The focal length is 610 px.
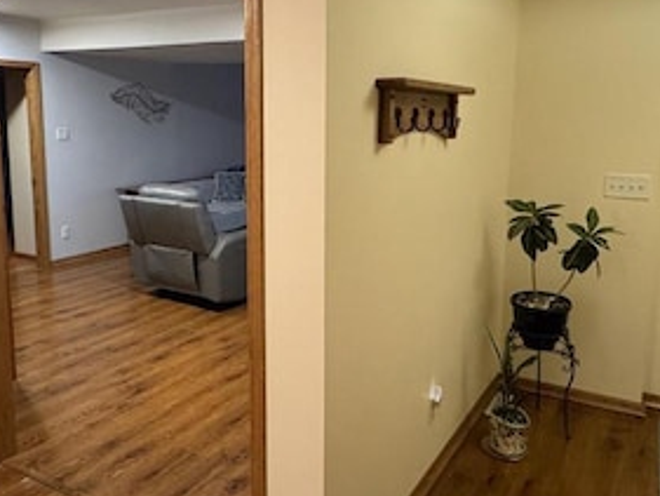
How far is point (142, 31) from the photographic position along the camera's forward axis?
4985mm

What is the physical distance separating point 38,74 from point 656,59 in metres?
5.19

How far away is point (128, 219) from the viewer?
5.05 meters

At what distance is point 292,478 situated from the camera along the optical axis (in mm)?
1904

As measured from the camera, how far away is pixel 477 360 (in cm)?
321

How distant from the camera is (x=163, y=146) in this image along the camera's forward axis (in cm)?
712

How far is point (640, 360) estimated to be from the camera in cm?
320

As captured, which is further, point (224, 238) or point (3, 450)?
point (224, 238)

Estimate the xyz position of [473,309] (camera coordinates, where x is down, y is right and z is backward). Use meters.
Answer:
(0.28, 0.70, -3.01)

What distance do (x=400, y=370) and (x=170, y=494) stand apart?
44.2 inches

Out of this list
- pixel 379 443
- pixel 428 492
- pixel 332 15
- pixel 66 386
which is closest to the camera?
pixel 332 15

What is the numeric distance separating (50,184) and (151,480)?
4.06 metres

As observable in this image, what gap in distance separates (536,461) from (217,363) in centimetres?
194

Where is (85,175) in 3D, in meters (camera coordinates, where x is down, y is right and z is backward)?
(-0.78, -2.48, -6.24)

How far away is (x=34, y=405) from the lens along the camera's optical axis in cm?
337

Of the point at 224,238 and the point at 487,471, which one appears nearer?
the point at 487,471

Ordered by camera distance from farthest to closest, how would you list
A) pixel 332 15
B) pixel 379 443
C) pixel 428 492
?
pixel 428 492 > pixel 379 443 > pixel 332 15

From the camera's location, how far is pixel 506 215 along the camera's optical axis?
133 inches

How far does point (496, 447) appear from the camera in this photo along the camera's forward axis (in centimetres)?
290

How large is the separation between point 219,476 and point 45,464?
0.79m

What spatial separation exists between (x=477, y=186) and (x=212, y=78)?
18.6 feet

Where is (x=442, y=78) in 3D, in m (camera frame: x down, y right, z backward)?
(-0.67, 0.44, -2.33)

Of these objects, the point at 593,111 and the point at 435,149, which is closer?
the point at 435,149
